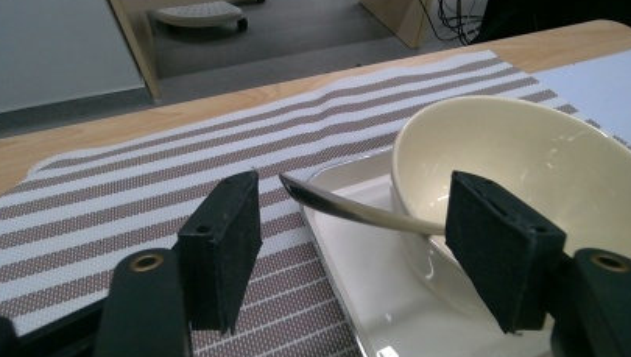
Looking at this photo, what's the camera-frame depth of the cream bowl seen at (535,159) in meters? About 0.190m from the camera.
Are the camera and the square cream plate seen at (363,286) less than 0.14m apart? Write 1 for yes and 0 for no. 0
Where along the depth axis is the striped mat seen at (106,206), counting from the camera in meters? Approximately 0.219m.
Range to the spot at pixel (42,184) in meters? I'd say 0.231m.
